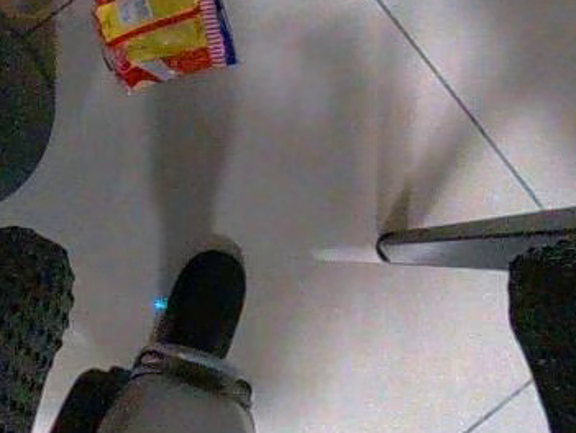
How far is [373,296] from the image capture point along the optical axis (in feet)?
2.01

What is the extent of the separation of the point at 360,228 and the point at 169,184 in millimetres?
178

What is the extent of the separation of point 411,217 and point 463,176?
6.2cm

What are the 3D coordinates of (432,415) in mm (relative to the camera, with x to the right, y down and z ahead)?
(130, 180, 612)

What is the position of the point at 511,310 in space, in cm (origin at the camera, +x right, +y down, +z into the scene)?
(3.5, 1.5, 10.6)

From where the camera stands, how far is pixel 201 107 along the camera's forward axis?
23.80 inches

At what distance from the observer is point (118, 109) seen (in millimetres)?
602

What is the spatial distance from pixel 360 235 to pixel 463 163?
0.12m

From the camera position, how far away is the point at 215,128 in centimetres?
60.6

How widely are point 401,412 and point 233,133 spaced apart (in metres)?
0.29

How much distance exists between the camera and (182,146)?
60.4 centimetres

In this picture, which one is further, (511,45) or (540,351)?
(511,45)

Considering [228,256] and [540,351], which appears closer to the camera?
[540,351]

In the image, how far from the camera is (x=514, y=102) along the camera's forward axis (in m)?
0.63

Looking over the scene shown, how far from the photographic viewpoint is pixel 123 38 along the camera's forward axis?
57.9 centimetres

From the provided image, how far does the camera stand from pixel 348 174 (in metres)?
0.61

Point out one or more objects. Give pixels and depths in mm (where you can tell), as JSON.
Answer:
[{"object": "packet", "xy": [163, 22], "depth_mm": 579}, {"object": "grey leg", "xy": [573, 232]}]

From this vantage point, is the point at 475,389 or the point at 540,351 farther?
the point at 475,389
